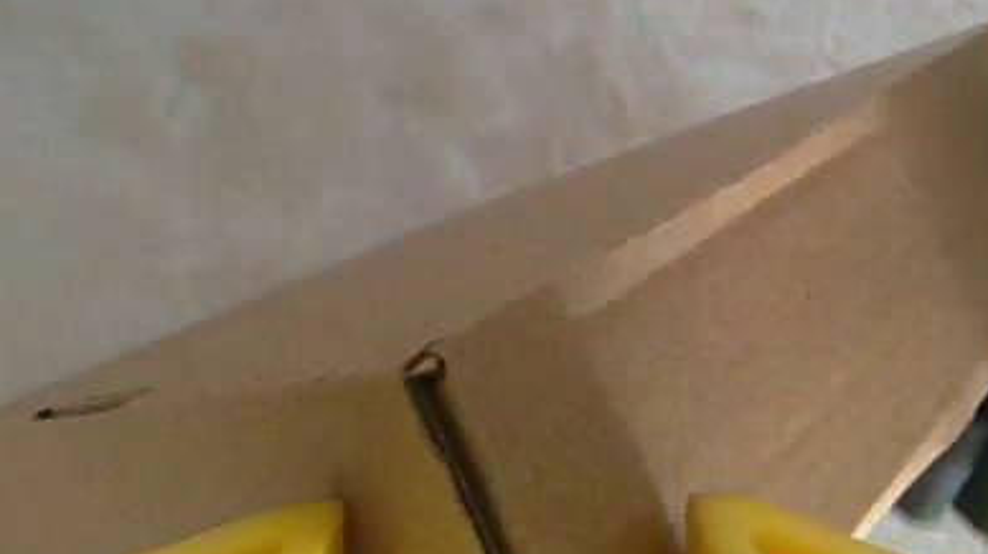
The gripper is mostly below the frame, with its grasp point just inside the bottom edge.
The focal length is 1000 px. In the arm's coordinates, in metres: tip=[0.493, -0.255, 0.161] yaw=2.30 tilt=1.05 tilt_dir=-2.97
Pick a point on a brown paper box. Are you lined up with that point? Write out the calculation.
Brown paper box: at (770, 303)
Spot straight below the gripper: (517, 551)
Gap right in the picture ≈ 0.034 m
Gap up in the picture ≈ 0.029 m
Picture right, in the arm's axes = (cos(yaw), sin(yaw)) = (cos(2.30), sin(2.30)) = (-0.666, 0.746)
Picture up, in the arm's axes = (-sin(yaw), cos(yaw)) = (-0.746, -0.666)
Move = gap right × picture right + gap up × picture up = 0.034 × (-0.666, 0.746) + 0.029 × (-0.746, -0.666) = (-0.044, 0.006) m
Goal = tip + move = (0.493, -0.255) + (-0.044, 0.006) = (0.449, -0.249) m
Distance to move = √((-0.044)² + 0.006²) = 0.044 m
Lined up (within 0.02 m)? 0.044 ≥ 0.02, so no
